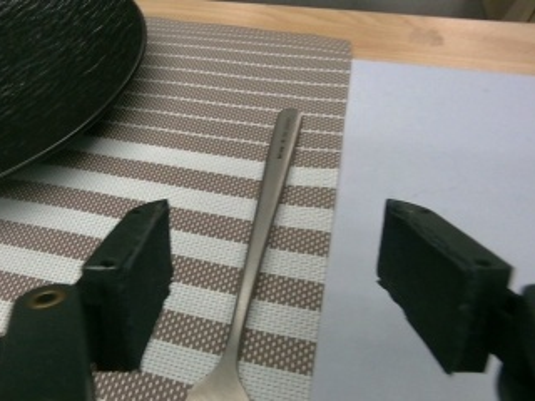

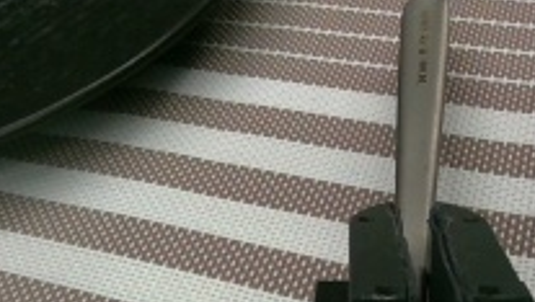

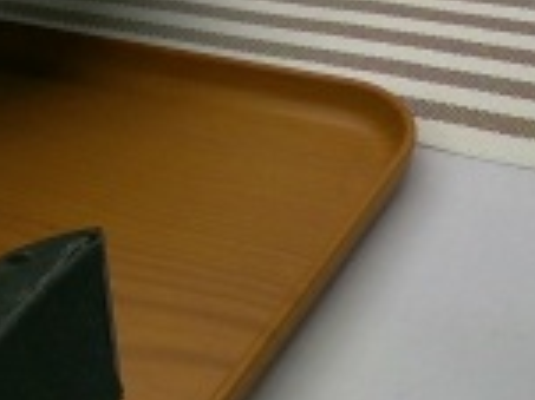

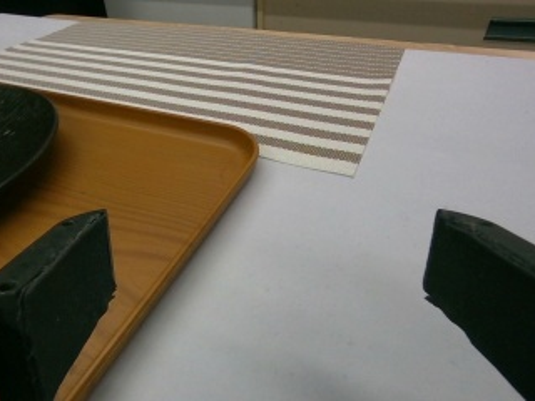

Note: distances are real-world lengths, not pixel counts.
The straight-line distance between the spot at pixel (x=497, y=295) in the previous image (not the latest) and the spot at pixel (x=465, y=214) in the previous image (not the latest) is 1.3 inches.
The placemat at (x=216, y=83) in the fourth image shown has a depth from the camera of 13.0 inches.
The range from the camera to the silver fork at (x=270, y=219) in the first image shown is 6.2 inches.
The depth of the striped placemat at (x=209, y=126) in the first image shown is 7.6 inches.
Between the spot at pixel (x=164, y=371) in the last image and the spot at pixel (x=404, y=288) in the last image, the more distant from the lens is the spot at pixel (x=404, y=288) in the last image.
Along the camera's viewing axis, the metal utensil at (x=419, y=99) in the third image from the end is 5.1 inches out.
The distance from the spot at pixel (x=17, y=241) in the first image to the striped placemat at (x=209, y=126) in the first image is 4.2 inches.
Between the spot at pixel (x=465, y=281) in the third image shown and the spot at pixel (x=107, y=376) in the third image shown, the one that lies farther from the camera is the spot at pixel (x=465, y=281) in the third image shown.
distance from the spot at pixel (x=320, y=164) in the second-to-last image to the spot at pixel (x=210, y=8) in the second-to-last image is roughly 5.3 inches
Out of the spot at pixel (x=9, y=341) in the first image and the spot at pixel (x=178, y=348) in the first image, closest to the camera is the spot at pixel (x=9, y=341) in the first image.
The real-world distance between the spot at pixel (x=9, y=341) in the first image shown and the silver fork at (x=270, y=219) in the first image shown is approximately 4.4 inches.
